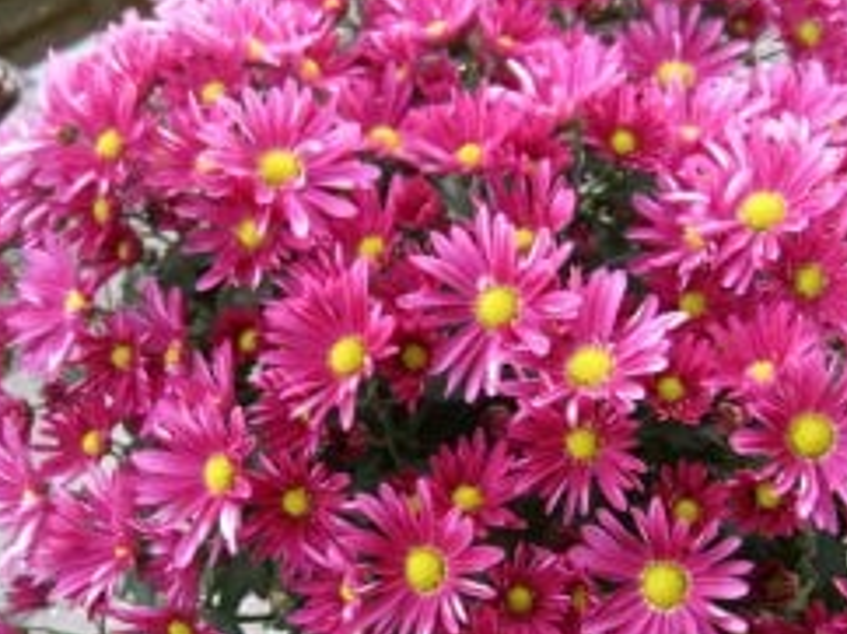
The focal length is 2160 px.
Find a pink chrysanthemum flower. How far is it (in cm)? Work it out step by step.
Position in the image: (488, 302)
Opposite edges: (456, 394), (512, 225)
Apparent span = sqrt((512 - 456)^2 + (394 - 225)^2) = 178 px
Physical span: about 5.1 cm
Distance = focal length * physical span / apparent span = 2160 * 5.1 / 178 = 61.9 cm
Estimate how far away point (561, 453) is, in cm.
61.0
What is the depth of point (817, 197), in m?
0.626
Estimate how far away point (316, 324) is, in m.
0.622
